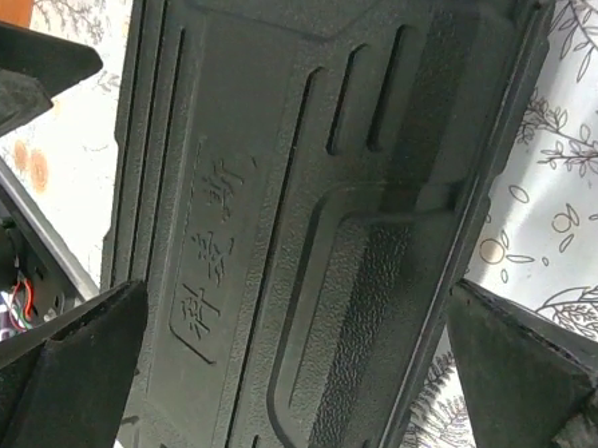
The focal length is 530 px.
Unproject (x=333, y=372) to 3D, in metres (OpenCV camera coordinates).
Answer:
(0.010, 0.043, 0.153)

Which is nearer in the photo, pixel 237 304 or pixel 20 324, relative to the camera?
pixel 237 304

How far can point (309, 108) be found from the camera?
0.478 feet

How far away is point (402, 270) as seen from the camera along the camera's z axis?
0.474 ft

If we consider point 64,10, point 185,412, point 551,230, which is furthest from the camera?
point 64,10

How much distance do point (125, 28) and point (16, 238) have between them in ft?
0.75

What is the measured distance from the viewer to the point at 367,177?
0.14m

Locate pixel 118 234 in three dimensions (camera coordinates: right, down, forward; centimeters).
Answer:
(-7.9, 0.5, 23.0)

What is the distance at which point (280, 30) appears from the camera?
0.15 m

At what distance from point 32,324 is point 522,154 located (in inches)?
17.32

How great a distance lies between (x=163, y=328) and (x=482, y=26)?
15.5 cm

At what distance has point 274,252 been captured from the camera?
0.526 feet

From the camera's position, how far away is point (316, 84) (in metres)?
0.14

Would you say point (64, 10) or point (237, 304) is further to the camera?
point (64, 10)

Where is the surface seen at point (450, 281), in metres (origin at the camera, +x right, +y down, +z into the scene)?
(0.046, 0.018, 0.159)

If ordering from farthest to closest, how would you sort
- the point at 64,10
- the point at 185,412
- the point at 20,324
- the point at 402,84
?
the point at 20,324 > the point at 64,10 > the point at 185,412 > the point at 402,84

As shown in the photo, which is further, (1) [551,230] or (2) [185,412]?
(2) [185,412]

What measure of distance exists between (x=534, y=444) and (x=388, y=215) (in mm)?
65

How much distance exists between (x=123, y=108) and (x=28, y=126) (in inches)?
10.81

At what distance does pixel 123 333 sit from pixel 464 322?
0.09 meters

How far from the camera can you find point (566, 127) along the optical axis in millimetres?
163

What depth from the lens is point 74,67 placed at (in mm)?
289

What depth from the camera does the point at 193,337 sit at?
0.636ft
